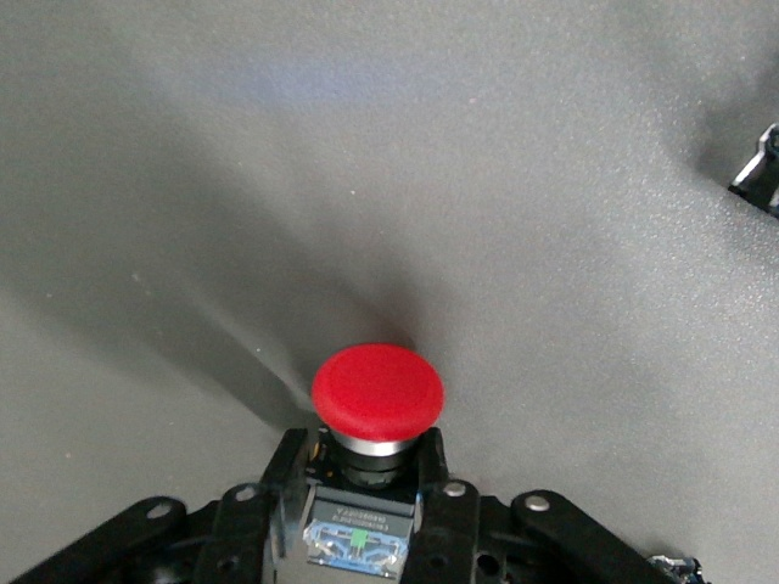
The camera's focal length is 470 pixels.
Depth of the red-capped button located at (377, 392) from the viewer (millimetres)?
137 millimetres
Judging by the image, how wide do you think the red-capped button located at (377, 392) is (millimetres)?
39 millimetres
